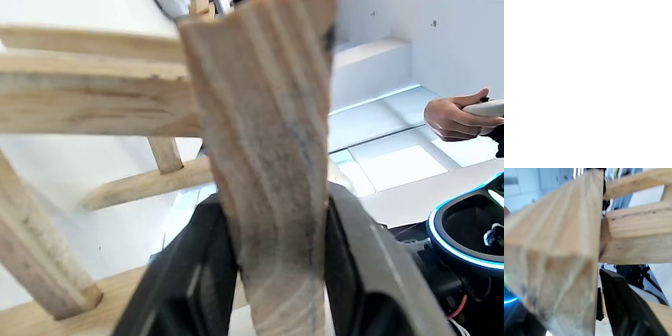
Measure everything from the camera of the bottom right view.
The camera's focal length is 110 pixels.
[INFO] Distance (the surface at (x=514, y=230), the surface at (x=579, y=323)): 63 millimeters.
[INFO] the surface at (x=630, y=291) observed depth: 64 millimeters.
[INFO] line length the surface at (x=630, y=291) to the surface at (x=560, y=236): 52 millimeters.
